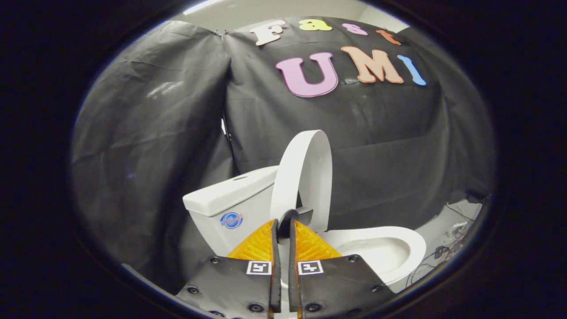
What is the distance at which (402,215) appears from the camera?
2.056 ft

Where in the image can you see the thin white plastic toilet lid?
[305, 175]

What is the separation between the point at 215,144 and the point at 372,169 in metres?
0.76

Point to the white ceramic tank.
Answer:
(226,197)

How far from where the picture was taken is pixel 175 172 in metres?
0.39

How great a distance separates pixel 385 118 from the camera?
56.4 centimetres

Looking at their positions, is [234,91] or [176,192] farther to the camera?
[234,91]

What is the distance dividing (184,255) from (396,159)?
1039mm

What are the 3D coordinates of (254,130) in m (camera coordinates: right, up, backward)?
(-0.159, 0.195, -0.684)

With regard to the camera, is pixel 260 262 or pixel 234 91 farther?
pixel 234 91

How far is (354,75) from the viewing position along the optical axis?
532 mm

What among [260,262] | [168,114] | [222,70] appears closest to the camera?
[260,262]

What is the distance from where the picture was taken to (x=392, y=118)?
1.820 ft

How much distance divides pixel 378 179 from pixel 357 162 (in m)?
0.16

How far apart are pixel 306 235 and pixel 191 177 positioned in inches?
20.09

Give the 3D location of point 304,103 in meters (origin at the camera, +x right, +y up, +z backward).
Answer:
(0.086, 0.339, -0.635)

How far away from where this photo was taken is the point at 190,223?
1.250ft

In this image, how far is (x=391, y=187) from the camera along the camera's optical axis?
2.035ft

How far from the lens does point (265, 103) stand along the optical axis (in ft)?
2.19

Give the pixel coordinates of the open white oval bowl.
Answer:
(381, 248)
